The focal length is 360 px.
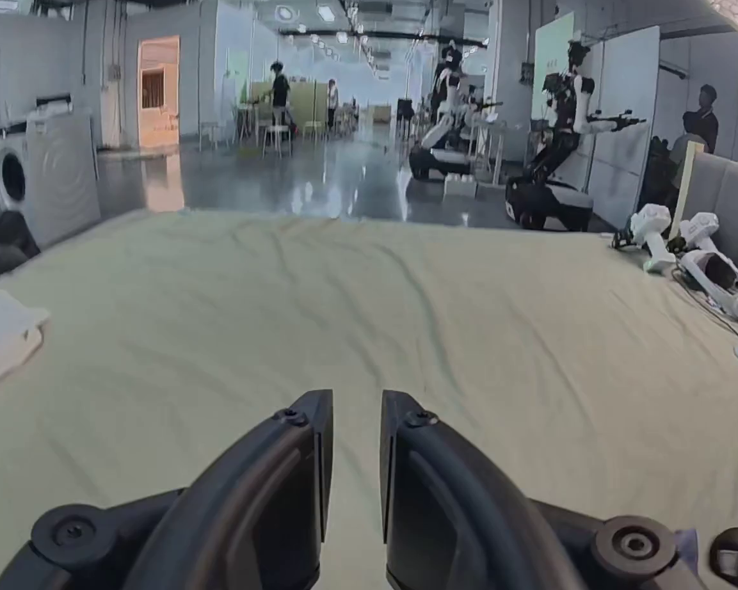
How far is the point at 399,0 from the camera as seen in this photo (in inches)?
222.66

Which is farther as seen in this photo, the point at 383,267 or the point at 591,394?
the point at 383,267

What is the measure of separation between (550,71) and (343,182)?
2.735m

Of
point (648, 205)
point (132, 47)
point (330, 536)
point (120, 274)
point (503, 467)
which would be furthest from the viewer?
point (132, 47)

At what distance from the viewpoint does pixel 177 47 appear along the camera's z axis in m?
5.089

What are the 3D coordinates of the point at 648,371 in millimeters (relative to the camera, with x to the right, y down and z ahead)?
(444, 139, 465)

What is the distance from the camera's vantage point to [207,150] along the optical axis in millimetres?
5327

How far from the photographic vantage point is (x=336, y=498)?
12.13 inches

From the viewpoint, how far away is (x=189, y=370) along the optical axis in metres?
0.434

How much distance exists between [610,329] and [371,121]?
636.8 centimetres

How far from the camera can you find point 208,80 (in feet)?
17.723

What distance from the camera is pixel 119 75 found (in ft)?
16.497

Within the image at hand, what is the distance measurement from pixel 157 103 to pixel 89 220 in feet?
17.427

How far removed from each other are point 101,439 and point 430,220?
266.8 centimetres

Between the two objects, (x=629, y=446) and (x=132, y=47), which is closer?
(x=629, y=446)

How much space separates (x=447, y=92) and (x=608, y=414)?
3.843m

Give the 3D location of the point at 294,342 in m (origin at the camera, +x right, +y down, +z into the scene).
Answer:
(-0.106, 0.069, 0.512)

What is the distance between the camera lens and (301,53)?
594.1cm

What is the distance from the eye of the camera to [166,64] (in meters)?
5.316

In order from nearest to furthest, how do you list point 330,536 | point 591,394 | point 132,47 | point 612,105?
point 330,536, point 591,394, point 612,105, point 132,47

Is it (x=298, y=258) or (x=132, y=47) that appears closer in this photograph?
(x=298, y=258)

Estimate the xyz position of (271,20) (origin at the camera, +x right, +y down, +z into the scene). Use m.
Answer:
(-1.998, -5.521, 5.729)

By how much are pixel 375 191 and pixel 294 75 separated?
4447mm
